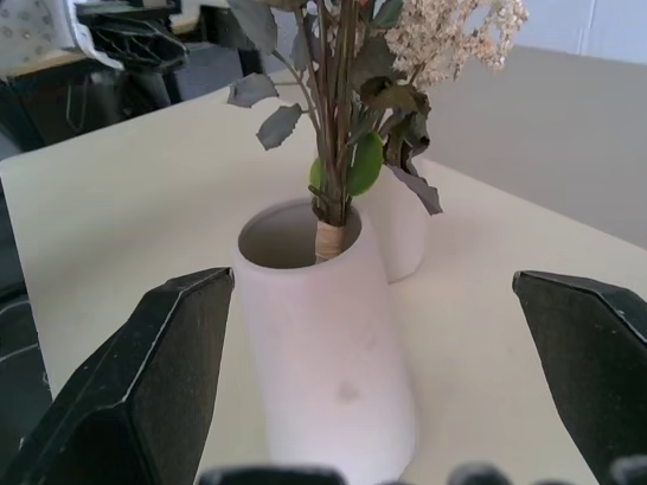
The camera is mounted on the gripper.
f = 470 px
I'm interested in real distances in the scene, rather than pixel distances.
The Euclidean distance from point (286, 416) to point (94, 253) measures 325 millimeters.
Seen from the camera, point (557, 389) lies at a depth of 86 millimeters.
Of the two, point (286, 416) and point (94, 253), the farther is point (94, 253).
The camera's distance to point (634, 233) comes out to 377 millimeters.
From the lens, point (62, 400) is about 60 millimeters away.
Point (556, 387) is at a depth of 86 millimeters.
